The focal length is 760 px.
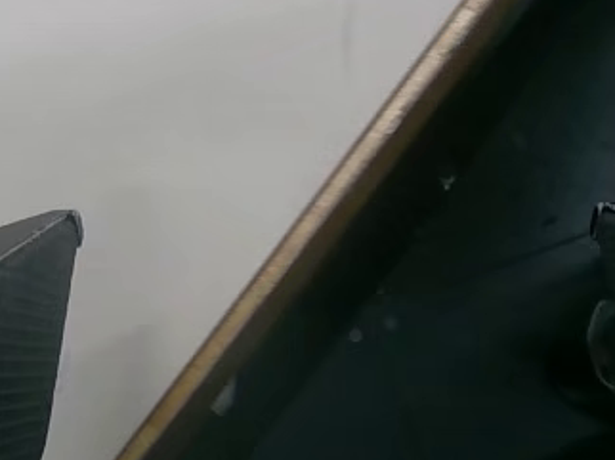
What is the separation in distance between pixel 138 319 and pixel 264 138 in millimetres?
38

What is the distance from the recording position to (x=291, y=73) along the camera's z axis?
0.454 feet

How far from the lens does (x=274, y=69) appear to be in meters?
0.14

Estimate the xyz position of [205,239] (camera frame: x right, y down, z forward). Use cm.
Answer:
(-1.8, 0.2, 12.8)

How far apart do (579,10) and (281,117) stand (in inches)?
31.93

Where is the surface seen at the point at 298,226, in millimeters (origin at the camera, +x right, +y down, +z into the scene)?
(-2, -1, 122)

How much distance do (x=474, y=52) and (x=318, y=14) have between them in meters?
0.03

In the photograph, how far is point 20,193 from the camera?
0.14 m

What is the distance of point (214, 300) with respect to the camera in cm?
12.5

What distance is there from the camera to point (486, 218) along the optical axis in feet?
2.72

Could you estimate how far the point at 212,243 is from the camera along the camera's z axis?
128 mm

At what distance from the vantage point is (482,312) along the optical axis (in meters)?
0.83

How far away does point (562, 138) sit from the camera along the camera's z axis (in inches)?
32.56

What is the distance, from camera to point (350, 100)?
0.14m

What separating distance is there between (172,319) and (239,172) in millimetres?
28

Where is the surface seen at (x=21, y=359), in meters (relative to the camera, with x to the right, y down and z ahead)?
(-0.029, 0.013, 0.076)
